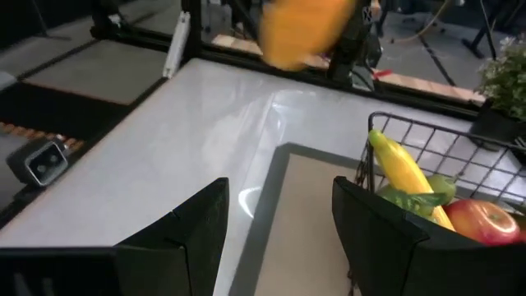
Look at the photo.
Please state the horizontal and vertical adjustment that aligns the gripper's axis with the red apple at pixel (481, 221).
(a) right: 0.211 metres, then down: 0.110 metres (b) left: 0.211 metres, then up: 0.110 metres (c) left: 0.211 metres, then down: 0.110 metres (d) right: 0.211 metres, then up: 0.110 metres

(a)

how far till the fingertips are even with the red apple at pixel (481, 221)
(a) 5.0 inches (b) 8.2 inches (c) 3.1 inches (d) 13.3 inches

(a)

